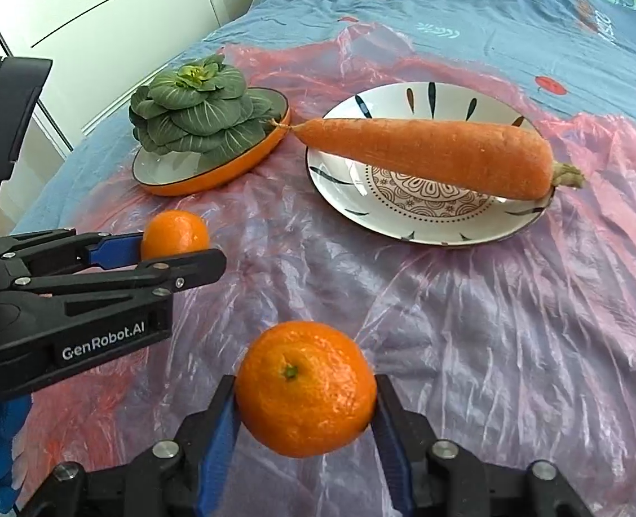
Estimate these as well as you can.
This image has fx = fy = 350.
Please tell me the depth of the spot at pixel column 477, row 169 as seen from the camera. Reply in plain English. I'd estimate 7.9 inches.
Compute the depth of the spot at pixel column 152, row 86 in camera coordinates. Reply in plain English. Roughly 10.7 inches.
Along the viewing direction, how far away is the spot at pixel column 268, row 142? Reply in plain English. 11.5 inches, roughly.
